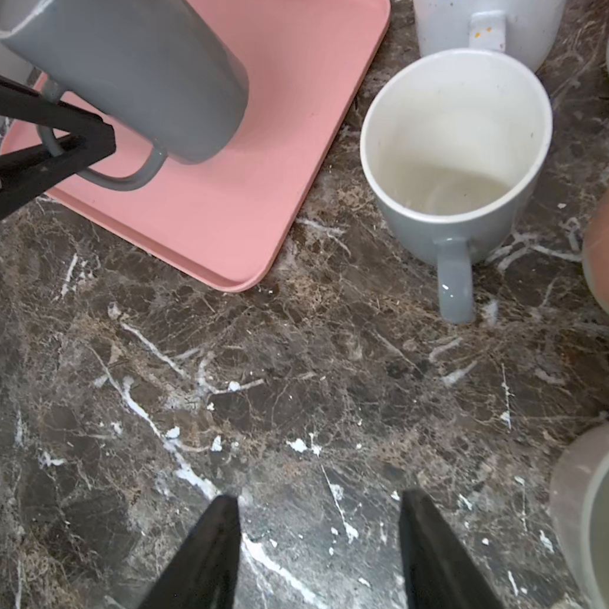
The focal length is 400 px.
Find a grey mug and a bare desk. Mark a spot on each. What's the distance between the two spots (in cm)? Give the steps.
Grey mug: pixel (121, 48), depth ≈ 19.9 cm
Bare desk: pixel (121, 396), depth ≈ 32.1 cm
Offset across the image ≈ 20.4 cm
Depth offset = 32.1 - 19.9 = 12.2 cm
Total distance = sqrt(offset across the image^2 + depth offset^2) = sqrt(20.4^2 + 12.2^2) = 23.8 cm
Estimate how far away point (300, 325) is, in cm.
28.6
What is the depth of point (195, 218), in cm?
34.0
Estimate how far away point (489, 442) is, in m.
0.23
